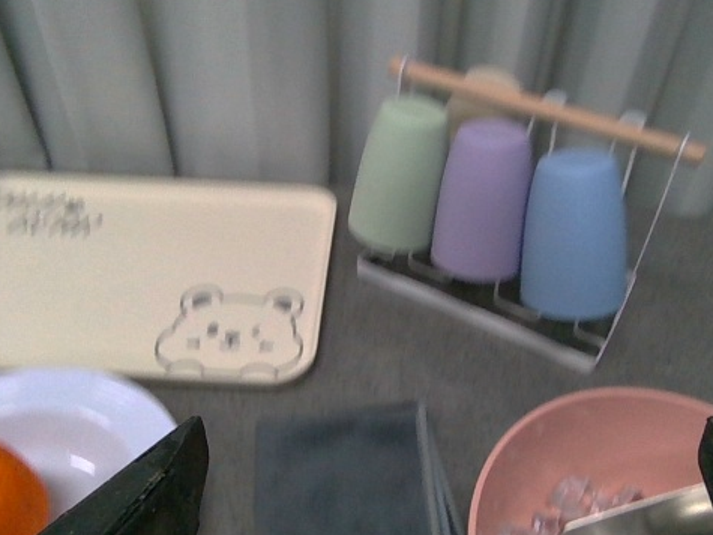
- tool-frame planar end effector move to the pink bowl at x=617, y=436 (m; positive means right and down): [0.12, 0.17]
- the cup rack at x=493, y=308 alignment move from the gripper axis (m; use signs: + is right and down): [0.08, 0.20]
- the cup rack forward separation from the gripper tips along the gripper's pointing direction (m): 0.37
